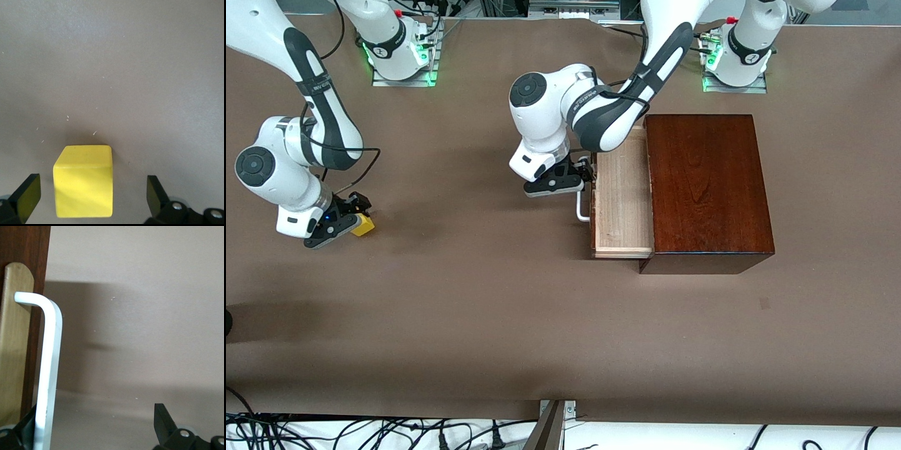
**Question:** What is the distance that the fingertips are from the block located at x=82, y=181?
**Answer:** 0.019 m

